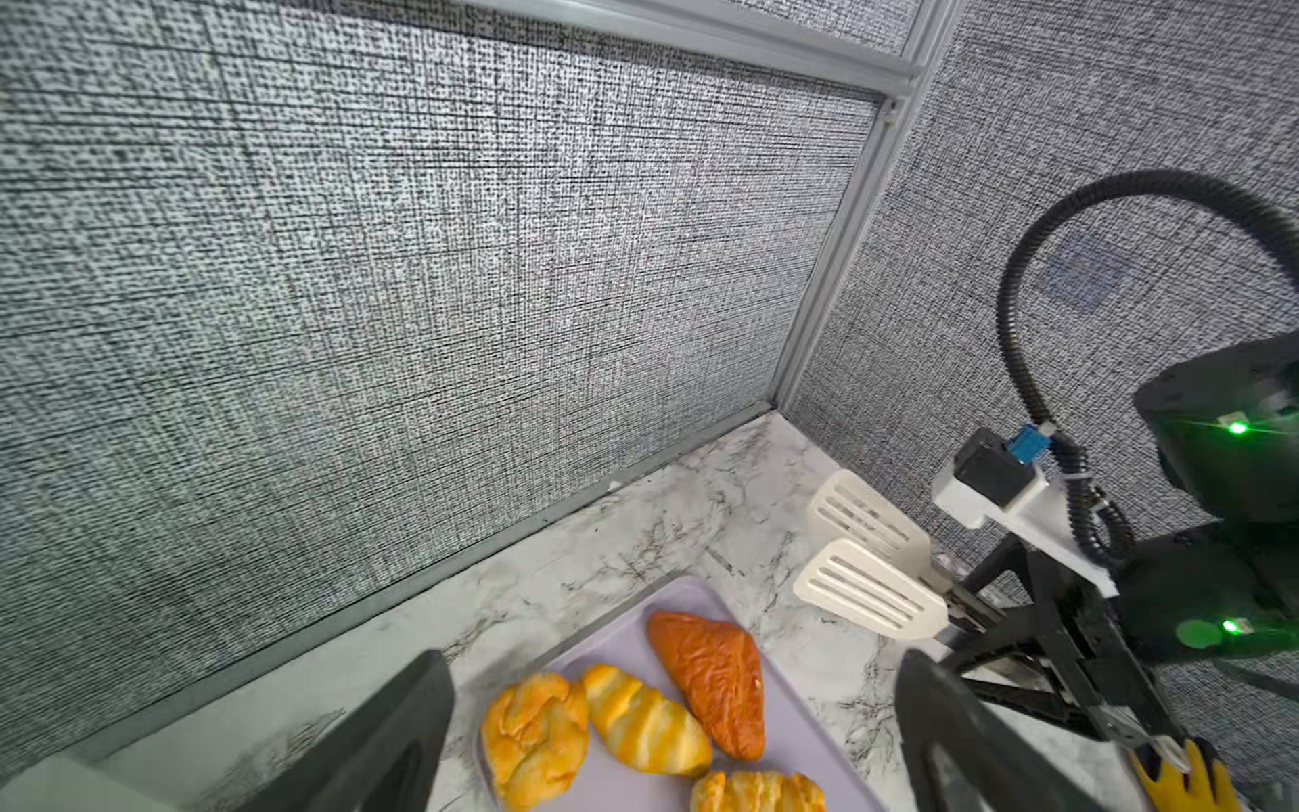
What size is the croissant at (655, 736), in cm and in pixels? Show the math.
Actual size ≈ 11.5 cm
Edges: (586, 692), (705, 768)
Size in pixels = √((705 − 586)² + (768 − 692)²) = 141 px
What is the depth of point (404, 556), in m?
0.474
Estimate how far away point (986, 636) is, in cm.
27.9
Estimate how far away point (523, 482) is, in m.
0.539
